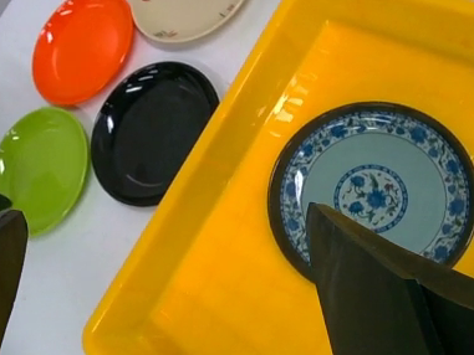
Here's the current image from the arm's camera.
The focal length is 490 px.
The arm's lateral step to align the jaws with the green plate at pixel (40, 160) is 6.2 inches left.
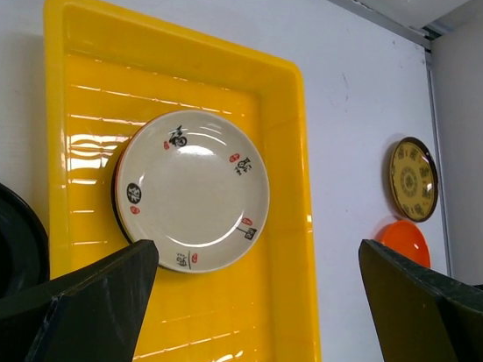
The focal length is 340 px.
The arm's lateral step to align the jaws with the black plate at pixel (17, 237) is 7.2 inches left.
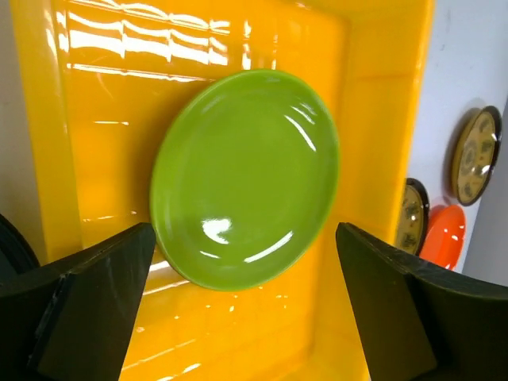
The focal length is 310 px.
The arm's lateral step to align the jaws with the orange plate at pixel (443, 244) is 11.6 inches right.
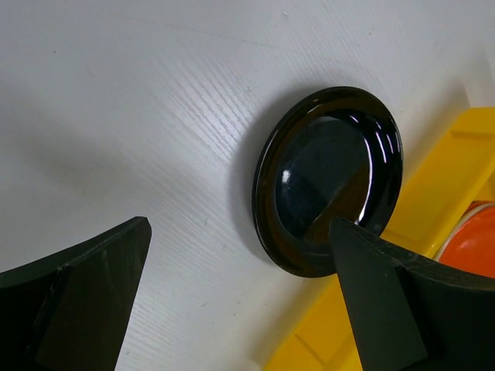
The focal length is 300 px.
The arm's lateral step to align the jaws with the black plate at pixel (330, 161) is 2.7 inches right.
